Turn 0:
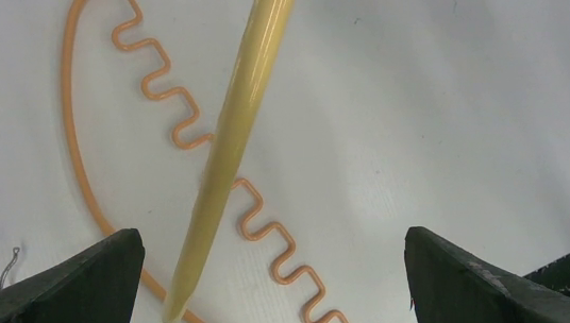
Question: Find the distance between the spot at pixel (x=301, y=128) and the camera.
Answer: The spot at pixel (x=301, y=128) sits about 17 in away.

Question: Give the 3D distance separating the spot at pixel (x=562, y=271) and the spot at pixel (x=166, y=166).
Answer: It comes to 17 in.

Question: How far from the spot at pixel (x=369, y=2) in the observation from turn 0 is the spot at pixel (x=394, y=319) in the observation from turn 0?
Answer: roughly 13 in

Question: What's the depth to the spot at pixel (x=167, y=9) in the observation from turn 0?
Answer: That's 16 in.

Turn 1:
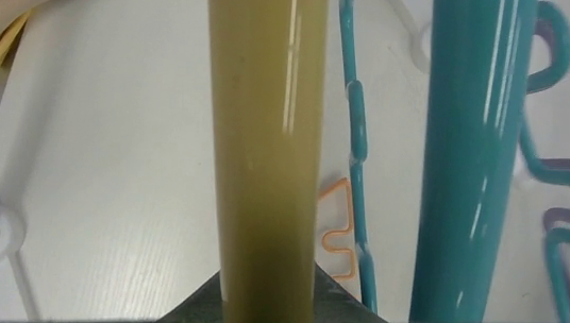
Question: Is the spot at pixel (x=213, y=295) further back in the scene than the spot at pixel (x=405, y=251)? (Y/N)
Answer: N

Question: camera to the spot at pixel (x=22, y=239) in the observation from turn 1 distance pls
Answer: Approximately 18 in.

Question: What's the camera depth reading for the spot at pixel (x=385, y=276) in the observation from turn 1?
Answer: About 19 in.

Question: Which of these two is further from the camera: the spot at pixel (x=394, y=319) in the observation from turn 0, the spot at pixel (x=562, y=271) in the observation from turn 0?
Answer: The spot at pixel (x=562, y=271) in the observation from turn 0, by depth.

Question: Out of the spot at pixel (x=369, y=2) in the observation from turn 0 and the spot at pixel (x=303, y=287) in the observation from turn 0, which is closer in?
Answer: That's the spot at pixel (x=303, y=287) in the observation from turn 0.

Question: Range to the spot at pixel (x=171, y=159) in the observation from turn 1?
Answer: Depth: 19 in.

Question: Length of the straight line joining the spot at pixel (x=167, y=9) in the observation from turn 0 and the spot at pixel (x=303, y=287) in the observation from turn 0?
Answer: I'd say 11 in.

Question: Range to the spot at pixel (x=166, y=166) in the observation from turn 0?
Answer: 15 in from the camera.

